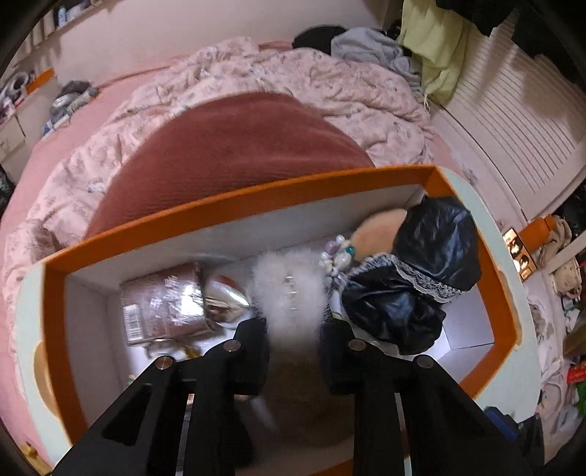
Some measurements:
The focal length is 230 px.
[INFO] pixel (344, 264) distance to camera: 5 in
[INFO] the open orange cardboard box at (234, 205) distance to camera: 4 in
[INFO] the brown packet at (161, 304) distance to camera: 4 in
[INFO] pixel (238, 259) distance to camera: 5 in
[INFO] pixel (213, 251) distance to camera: 5 in
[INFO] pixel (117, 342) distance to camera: 4 in
